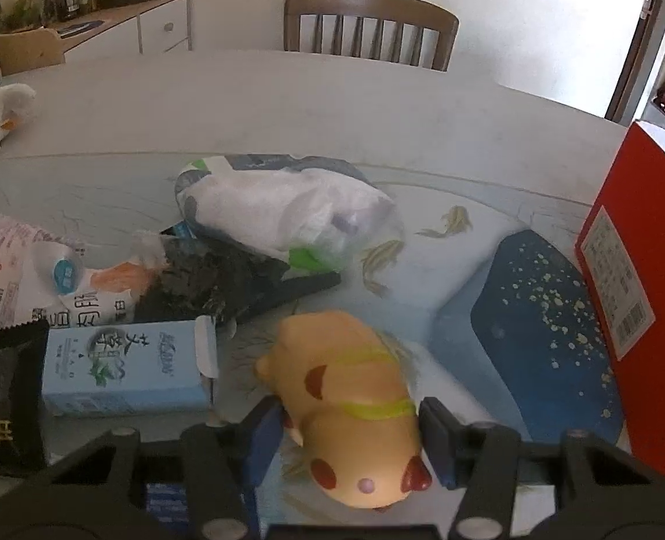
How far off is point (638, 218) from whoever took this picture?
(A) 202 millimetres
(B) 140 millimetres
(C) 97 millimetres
(A)
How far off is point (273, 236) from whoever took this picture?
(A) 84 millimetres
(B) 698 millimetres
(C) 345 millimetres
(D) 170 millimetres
(D)
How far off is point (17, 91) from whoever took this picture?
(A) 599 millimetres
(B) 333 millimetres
(B)
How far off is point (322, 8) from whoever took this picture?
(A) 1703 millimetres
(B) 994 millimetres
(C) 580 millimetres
(B)
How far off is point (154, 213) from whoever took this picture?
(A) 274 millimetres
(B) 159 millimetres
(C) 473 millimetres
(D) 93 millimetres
(A)
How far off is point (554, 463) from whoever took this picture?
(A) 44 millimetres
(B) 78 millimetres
(B)
